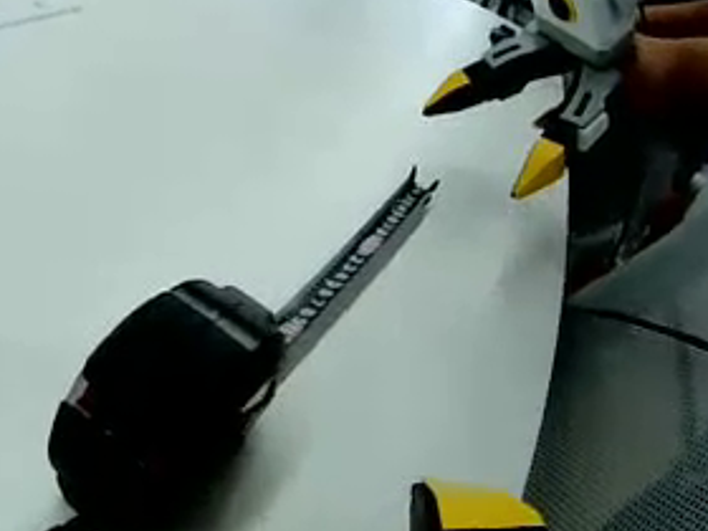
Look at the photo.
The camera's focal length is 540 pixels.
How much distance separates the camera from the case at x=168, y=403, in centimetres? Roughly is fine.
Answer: About 14 centimetres from the camera.
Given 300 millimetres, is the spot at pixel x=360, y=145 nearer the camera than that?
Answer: No
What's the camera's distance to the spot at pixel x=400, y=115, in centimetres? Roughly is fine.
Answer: The depth is 53 centimetres.
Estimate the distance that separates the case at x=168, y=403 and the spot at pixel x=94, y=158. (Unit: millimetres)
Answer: 235 millimetres
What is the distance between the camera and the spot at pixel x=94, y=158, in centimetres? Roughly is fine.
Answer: It's roughly 31 centimetres from the lens.
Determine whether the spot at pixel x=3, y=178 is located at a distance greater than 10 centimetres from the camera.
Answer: Yes
